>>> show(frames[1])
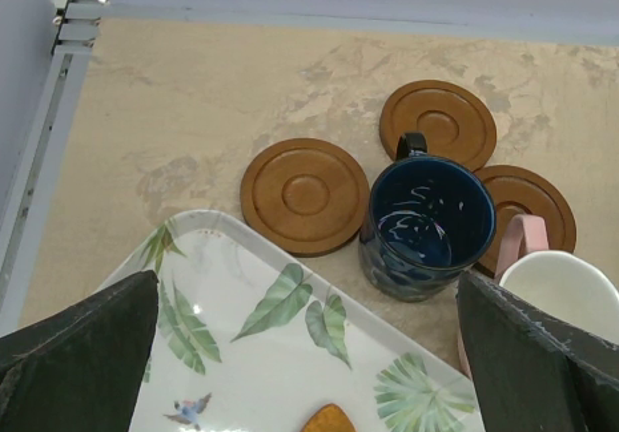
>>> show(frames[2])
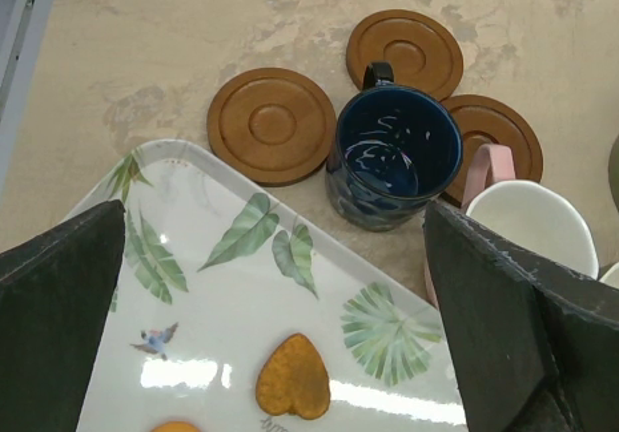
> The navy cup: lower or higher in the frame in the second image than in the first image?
higher
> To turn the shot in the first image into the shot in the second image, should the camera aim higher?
no
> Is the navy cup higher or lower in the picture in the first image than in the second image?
lower
